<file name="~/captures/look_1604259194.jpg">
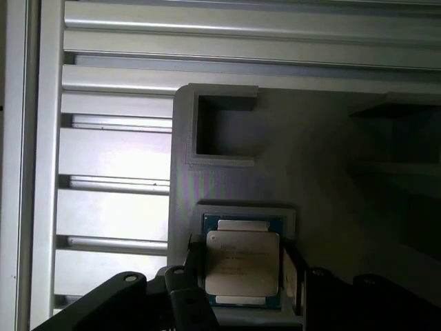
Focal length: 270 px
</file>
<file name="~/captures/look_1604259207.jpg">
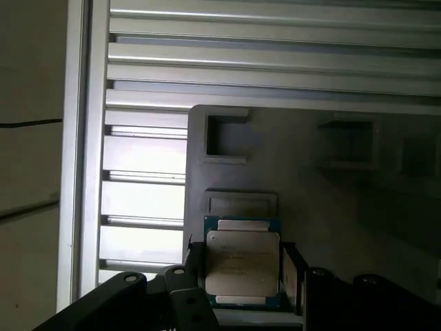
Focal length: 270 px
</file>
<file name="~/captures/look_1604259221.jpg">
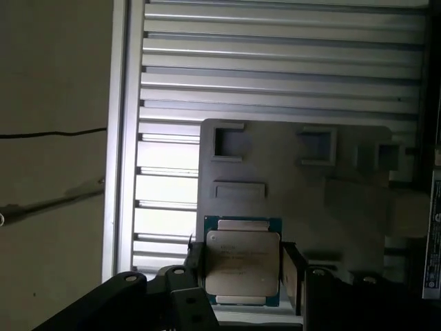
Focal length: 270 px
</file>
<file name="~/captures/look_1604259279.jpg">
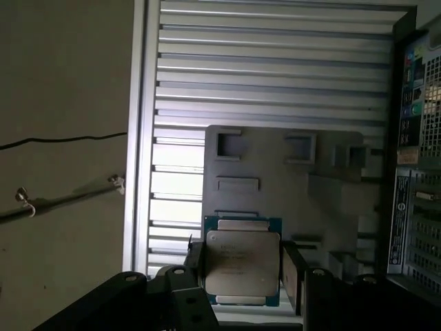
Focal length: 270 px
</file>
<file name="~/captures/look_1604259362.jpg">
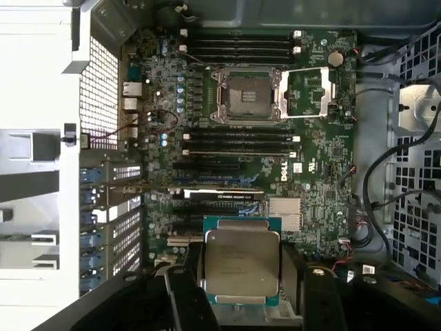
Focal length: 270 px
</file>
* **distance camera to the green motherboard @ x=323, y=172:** 371 mm
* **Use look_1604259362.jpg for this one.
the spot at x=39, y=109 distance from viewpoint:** 396 mm
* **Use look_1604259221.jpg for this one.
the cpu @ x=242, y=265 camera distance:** 156 mm
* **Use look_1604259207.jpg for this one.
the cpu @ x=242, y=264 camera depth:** 155 mm
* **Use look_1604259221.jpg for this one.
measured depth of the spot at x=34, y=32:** 1144 mm
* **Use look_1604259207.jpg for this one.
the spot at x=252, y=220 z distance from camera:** 160 mm
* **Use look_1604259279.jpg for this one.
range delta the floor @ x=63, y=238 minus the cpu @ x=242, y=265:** 1079 mm
